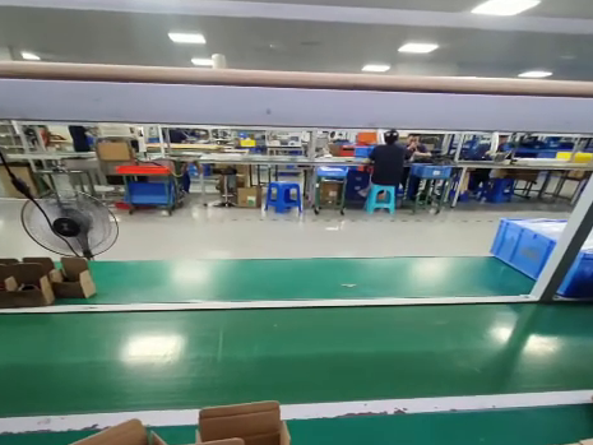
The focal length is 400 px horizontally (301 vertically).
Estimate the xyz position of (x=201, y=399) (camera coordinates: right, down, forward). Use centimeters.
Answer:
(-28.6, 68.6, 106.2)

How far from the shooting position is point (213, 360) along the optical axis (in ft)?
3.377

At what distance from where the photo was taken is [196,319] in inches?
39.17

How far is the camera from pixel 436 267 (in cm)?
514.8

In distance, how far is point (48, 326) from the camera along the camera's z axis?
3.022ft

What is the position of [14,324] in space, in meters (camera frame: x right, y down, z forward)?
(-0.677, 0.316, 0.904)

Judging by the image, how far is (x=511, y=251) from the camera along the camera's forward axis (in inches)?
54.57

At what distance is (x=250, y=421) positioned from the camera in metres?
0.390

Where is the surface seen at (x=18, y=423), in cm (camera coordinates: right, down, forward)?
(-41.5, 38.5, 50.7)

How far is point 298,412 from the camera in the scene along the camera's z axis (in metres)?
0.543

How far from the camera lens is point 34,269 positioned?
96.0cm

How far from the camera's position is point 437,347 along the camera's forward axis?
3.433 feet
